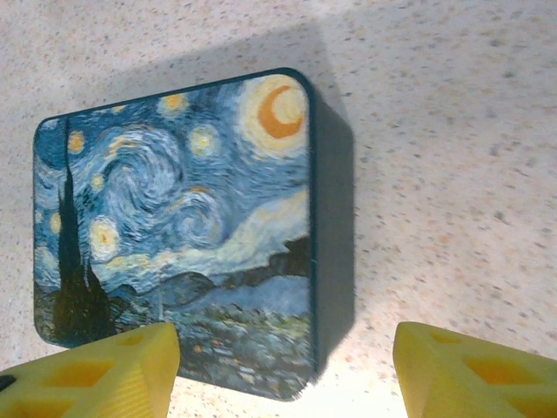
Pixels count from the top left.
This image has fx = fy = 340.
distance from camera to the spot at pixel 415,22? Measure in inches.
7.1in
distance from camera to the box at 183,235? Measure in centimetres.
15.0cm
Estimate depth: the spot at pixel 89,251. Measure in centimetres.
17.7cm
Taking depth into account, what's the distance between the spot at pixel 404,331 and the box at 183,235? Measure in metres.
0.100m
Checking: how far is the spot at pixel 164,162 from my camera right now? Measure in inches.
6.1in
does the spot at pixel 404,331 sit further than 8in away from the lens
no
